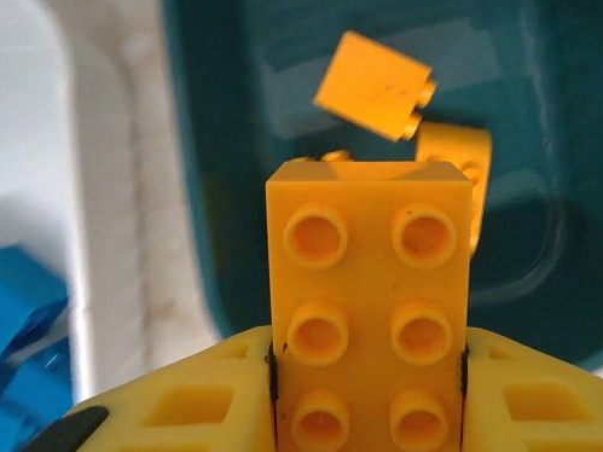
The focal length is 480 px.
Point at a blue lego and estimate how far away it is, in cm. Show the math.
Pixel: (23, 297)
Opposite edges: (23, 250), (23, 346)
Apparent size = 346 - 250 = 96 px
Physical size: about 4.4 cm
Distance from the camera = focal length * physical size / apparent size = 480 * 4.4 / 96 = 22.0 cm
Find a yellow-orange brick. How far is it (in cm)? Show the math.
Pixel: (370, 255)
Opposite edges: (272, 311), (465, 311)
Apparent size = 465 - 272 = 193 px
Physical size: about 3.0 cm
Distance from the camera = focal length * physical size / apparent size = 480 * 3.0 / 193 = 7.5 cm
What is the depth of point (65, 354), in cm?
21.1
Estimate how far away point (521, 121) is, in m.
0.22
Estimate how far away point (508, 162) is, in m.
0.22
